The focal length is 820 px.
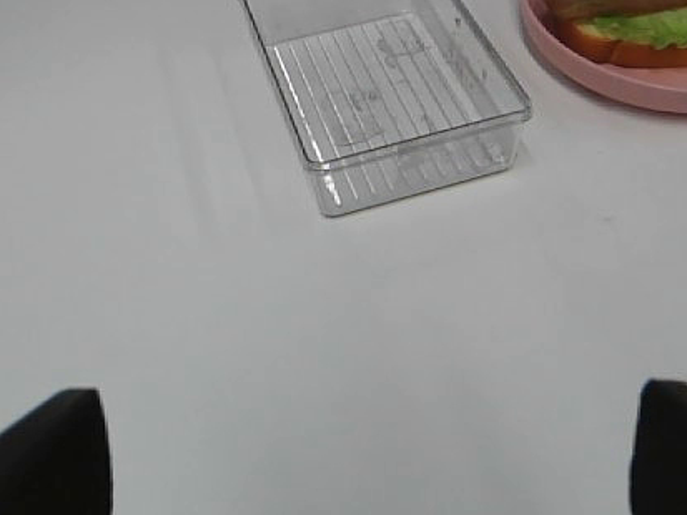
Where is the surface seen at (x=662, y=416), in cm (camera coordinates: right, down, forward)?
(4.2, 2.1, 10.9)

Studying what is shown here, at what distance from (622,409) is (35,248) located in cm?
32.9

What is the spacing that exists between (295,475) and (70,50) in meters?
0.369

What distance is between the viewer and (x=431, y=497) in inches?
14.54

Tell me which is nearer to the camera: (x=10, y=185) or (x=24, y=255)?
(x=24, y=255)

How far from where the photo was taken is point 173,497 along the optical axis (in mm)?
378

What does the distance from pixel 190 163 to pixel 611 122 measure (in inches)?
10.44

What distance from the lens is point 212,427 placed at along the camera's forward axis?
0.398 meters

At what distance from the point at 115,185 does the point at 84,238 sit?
0.043 metres

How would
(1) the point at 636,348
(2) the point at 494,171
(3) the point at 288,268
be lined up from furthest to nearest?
(2) the point at 494,171 → (3) the point at 288,268 → (1) the point at 636,348

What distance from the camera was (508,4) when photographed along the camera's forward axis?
1.954 feet

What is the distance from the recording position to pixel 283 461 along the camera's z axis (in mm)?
385

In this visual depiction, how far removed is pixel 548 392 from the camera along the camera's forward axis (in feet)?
1.302

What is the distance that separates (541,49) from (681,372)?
0.244m

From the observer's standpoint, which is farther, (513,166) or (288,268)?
(513,166)

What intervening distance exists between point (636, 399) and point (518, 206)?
0.132 m

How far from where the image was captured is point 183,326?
43.6 centimetres

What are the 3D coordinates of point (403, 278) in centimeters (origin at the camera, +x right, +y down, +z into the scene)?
(3.3, 1.1, 44.6)

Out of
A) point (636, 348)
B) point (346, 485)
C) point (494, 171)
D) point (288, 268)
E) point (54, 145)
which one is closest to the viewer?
point (346, 485)

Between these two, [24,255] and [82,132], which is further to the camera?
[82,132]

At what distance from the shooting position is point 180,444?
0.394 metres

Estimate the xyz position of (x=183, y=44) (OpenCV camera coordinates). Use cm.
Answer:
(-11.5, -15.4, 58.9)

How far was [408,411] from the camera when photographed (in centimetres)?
39.6
